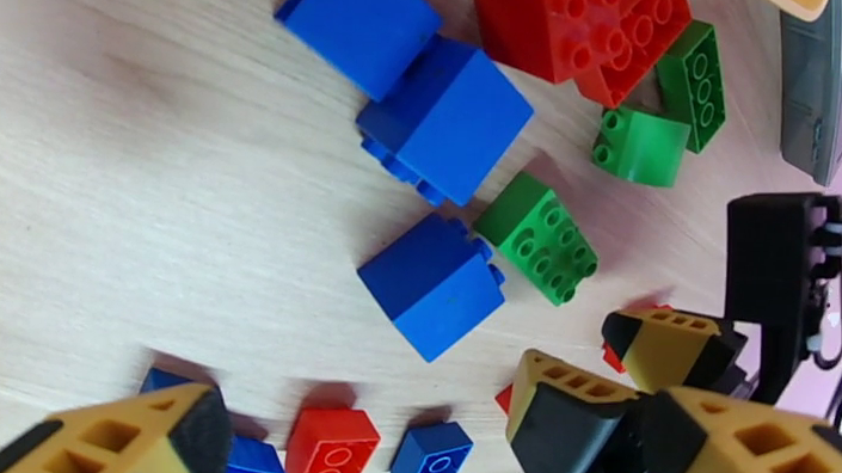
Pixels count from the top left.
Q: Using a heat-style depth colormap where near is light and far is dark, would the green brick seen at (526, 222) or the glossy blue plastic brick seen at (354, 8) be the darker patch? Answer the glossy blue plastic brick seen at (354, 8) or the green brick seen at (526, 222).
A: the green brick
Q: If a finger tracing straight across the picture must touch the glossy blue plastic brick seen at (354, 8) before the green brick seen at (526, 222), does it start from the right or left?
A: left
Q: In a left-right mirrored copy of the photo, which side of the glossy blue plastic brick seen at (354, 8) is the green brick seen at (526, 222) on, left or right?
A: left
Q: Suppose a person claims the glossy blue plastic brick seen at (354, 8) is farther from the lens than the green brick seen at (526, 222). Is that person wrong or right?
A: wrong
